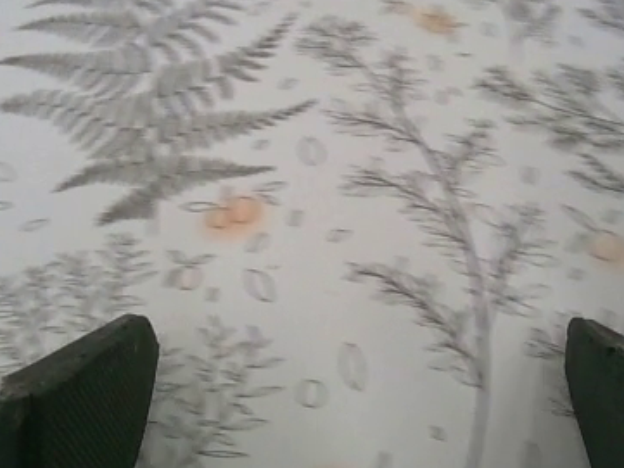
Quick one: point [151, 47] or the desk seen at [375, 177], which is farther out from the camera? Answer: Point [151, 47]
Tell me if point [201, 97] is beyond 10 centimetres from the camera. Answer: Yes
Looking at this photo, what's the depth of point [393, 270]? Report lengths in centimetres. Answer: Approximately 16.8 centimetres
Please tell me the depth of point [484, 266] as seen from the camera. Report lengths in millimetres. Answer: Approximately 165 millimetres
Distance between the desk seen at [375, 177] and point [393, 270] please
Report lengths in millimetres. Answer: Approximately 31 millimetres
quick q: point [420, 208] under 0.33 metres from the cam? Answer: Yes
